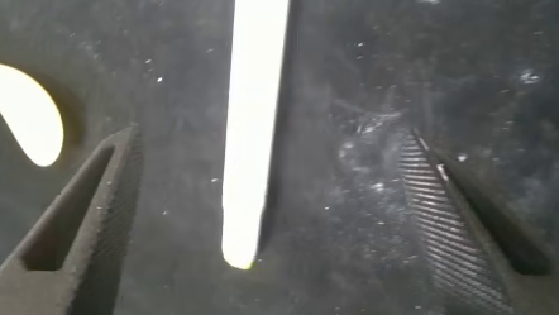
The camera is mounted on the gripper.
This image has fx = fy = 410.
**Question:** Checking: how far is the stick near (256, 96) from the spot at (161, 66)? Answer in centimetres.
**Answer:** 4.5

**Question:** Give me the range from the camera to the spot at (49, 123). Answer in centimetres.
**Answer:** 19.0

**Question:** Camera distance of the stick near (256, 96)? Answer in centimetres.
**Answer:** 15.3

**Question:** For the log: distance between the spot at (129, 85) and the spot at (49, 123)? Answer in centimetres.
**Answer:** 5.0

